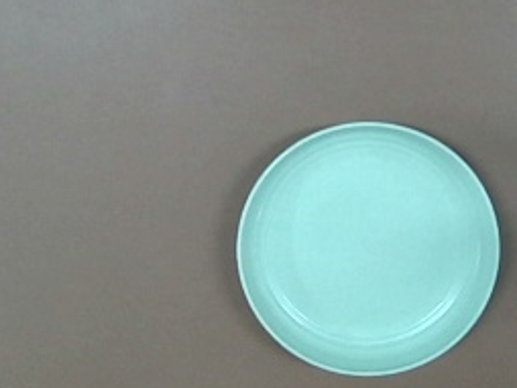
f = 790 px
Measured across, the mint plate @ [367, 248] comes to 0.20 m.
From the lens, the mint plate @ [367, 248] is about 0.62 m away.
